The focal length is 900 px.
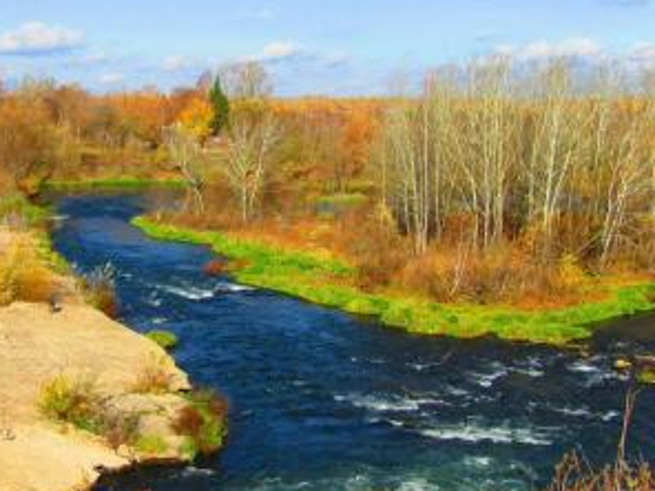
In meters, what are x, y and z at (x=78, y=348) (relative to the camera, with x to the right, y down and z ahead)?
(-6.17, 2.55, 22.10)

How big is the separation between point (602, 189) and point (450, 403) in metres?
21.1

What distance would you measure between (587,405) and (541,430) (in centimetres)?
245

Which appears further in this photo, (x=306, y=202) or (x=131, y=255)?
(x=306, y=202)

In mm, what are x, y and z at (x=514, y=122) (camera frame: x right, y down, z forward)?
(7668, -5044, 37449)

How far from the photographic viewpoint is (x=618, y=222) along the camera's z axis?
124 feet

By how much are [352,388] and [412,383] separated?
5.24 ft

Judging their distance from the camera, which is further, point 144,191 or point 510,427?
point 144,191

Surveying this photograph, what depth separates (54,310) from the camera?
85.4 ft

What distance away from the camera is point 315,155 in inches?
2936

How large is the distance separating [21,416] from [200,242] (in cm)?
3120

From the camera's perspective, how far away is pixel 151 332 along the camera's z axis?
26.6 meters

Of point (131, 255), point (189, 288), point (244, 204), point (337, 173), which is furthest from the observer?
point (337, 173)

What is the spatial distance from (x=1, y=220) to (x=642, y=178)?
31270mm

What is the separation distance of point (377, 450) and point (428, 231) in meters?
24.2

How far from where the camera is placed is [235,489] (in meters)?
15.8

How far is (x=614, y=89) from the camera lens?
3836 centimetres

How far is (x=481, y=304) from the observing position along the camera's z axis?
31.8 metres

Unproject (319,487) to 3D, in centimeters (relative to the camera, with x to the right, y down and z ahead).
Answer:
(-14, 431, 1601)

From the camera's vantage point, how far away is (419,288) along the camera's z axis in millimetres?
33129

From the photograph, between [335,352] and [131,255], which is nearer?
[335,352]

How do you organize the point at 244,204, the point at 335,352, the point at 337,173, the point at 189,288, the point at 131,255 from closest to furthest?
the point at 335,352 < the point at 189,288 < the point at 131,255 < the point at 244,204 < the point at 337,173

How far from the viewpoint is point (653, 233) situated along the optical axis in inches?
1541
